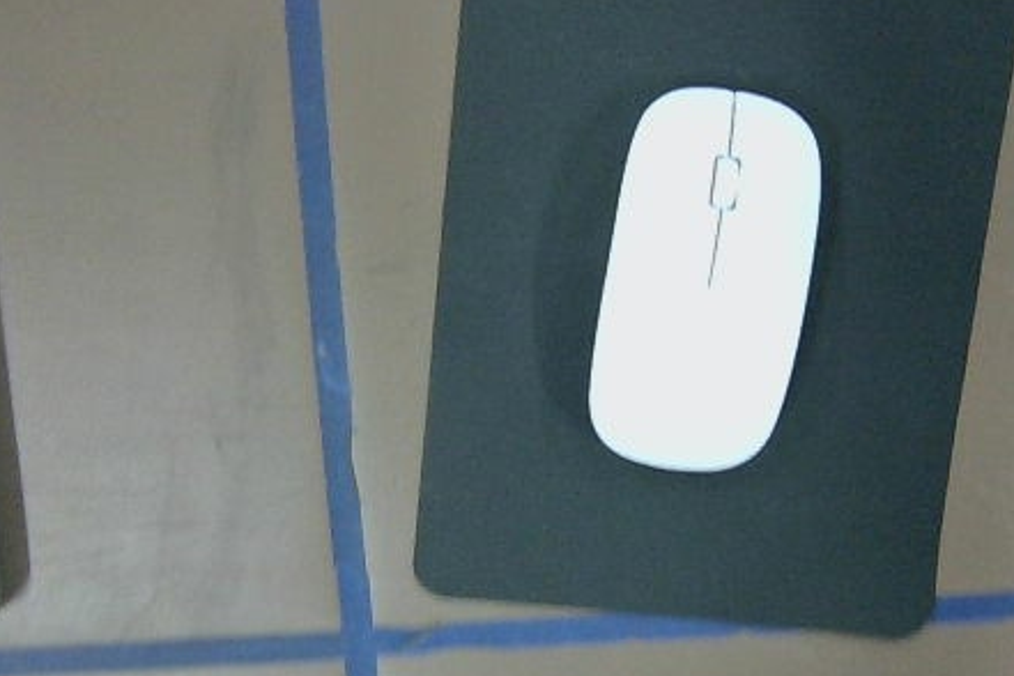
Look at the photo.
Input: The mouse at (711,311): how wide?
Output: Roughly 5.8 cm
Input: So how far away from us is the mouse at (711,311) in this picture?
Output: Roughly 30.8 cm
